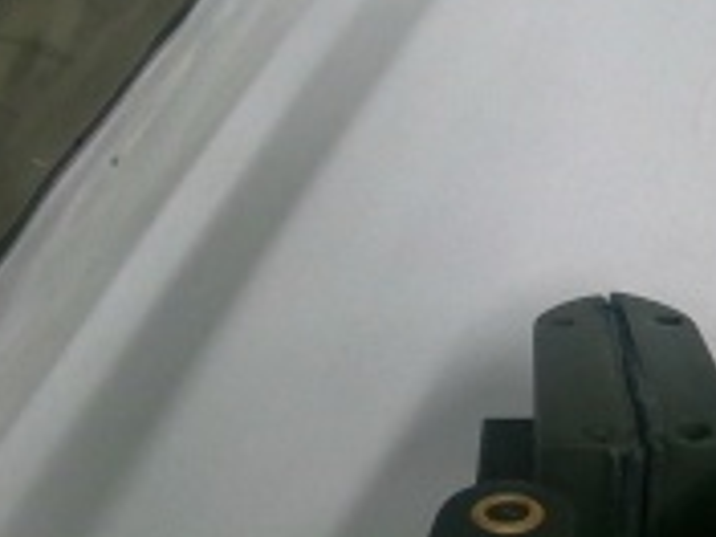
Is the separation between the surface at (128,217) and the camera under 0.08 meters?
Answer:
no
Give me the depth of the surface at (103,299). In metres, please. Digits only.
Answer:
0.121
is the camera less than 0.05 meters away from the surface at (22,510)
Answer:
no
